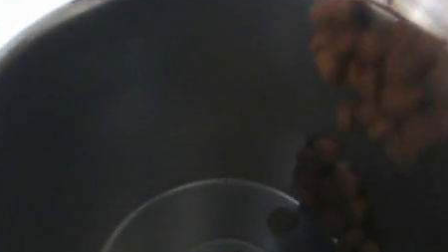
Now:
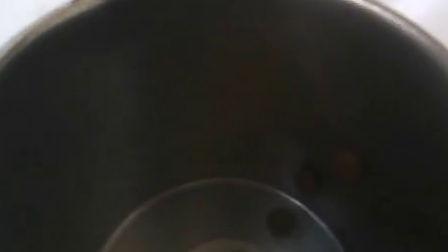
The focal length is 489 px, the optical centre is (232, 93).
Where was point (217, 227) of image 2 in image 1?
on the gripper
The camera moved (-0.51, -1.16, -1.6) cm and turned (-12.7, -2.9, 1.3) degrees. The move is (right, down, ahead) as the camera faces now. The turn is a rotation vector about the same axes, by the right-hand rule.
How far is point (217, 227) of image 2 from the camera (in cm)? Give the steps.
Match in image 1: it moves with the camera, so can't triangulate
Depth ≈ 8.5 cm
